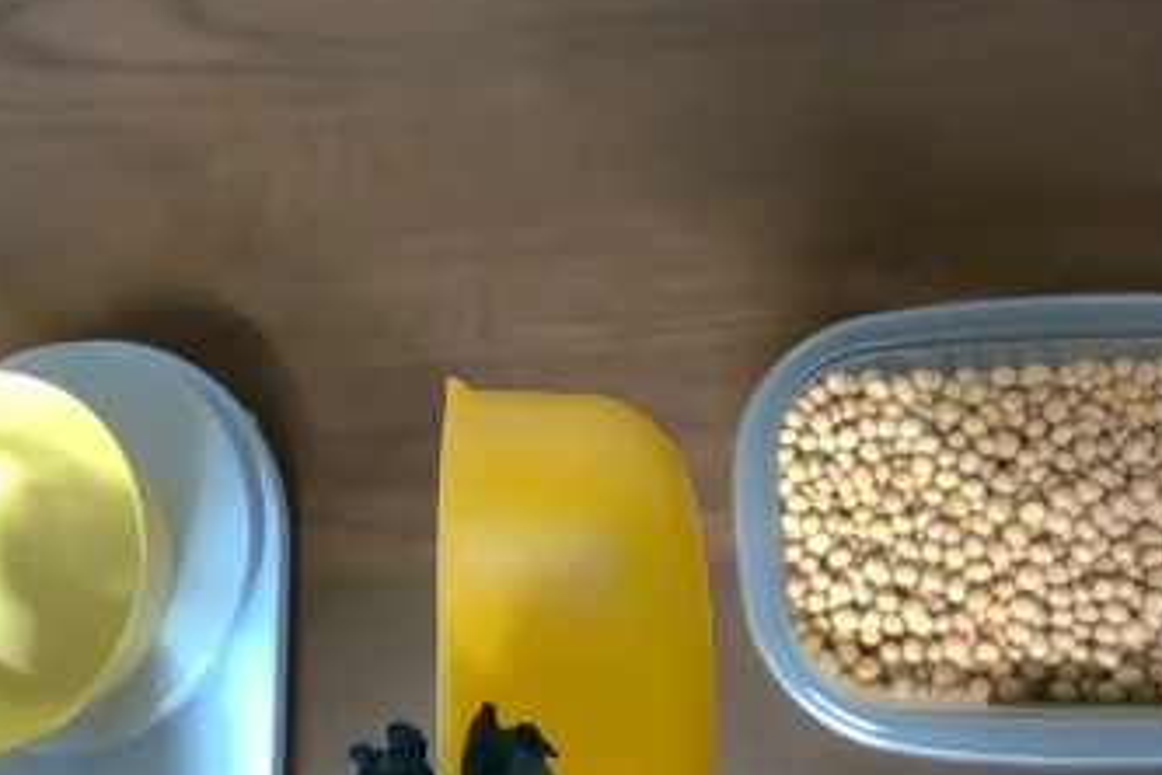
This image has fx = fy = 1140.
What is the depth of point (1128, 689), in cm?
29.5
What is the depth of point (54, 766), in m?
0.389
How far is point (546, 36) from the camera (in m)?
0.435
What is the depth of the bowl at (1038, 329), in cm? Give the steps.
True span: about 12.2 cm
Opposite edges: (1086, 298), (1086, 766)
Apparent span = 766 - 298 = 468 px
Distance from the camera = focal length * true span / apparent span = 1140 * 12.2 / 468 = 29.7 cm
